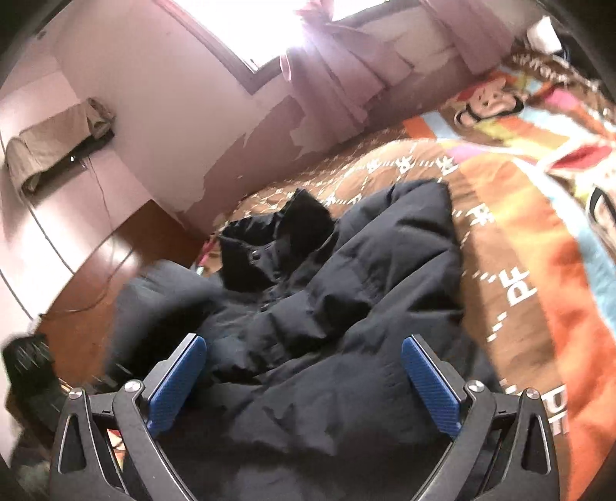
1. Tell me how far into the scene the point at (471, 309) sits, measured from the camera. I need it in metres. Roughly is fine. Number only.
0.14
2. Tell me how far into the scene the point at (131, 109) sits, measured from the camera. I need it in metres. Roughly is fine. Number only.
0.84
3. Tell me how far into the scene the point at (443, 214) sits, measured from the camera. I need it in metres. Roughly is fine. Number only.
0.18
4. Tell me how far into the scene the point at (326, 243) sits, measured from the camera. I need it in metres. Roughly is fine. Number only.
0.31
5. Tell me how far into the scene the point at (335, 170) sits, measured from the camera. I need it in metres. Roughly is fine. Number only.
0.72
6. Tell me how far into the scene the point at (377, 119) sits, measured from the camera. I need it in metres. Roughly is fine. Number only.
0.74
